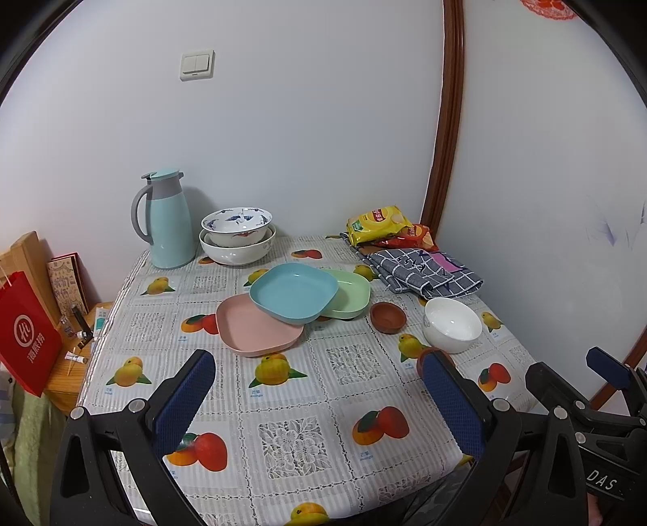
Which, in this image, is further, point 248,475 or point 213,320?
point 213,320

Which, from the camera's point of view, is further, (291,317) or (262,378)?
(291,317)

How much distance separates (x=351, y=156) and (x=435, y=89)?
1.403 ft

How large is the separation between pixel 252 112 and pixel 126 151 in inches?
14.64

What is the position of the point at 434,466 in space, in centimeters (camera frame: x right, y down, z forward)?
(15.2, 24.4, 23.6)

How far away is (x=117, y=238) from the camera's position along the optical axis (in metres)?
0.572

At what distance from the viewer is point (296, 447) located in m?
0.258

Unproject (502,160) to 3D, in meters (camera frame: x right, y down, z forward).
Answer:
(0.536, -0.358, 0.518)

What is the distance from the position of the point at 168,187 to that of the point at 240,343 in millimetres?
390

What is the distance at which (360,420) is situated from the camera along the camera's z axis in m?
0.297

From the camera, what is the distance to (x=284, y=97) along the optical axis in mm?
530

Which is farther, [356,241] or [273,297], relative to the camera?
[356,241]

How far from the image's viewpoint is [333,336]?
427 mm

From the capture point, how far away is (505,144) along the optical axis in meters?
0.487

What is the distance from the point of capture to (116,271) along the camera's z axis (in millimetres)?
621

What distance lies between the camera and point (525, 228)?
0.495 m

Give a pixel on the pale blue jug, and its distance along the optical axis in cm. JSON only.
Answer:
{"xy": [165, 221], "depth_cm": 48.6}

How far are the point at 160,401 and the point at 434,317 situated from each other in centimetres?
48.4
